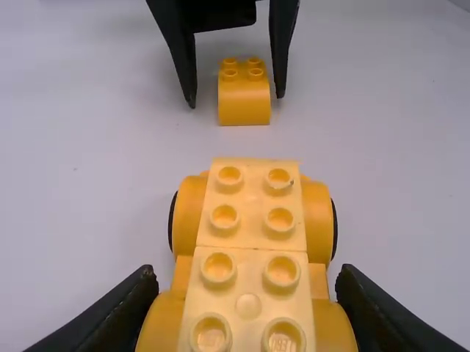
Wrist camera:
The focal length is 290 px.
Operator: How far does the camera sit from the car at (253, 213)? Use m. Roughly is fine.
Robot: 0.09 m
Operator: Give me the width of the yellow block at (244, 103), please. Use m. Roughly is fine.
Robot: 0.03 m
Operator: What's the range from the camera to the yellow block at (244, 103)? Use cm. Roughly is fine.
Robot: 17 cm
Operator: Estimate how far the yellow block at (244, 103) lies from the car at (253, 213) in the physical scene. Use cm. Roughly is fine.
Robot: 10 cm
